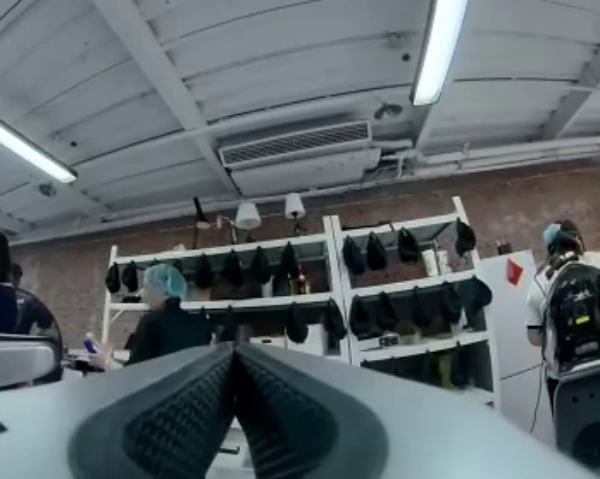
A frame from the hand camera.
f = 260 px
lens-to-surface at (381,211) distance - 2.84 m
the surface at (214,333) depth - 1.92 m
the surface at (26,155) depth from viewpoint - 1.38 m
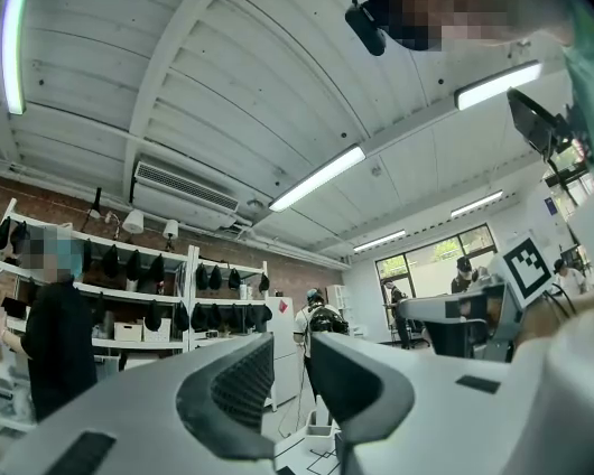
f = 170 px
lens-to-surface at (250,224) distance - 2.87 m
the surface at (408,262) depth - 4.59 m
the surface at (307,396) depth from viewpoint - 2.01 m
